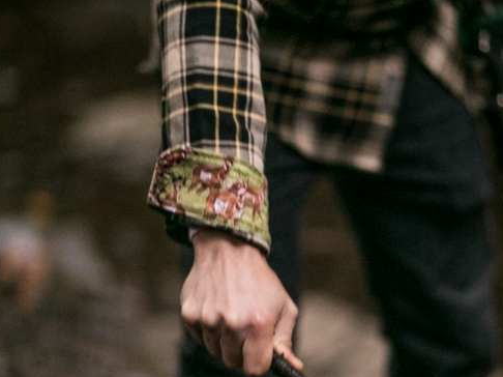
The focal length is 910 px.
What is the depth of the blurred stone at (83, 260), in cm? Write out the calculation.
Opposite edges: (60, 225), (101, 295)
True span ≈ 34.1 cm
Span in pixels = √((101 − 60)² + (295 − 225)²) = 81 px
Depth = focal length × true span ÷ span in pixels = 910 × 34.1 ÷ 81 = 383.1 cm
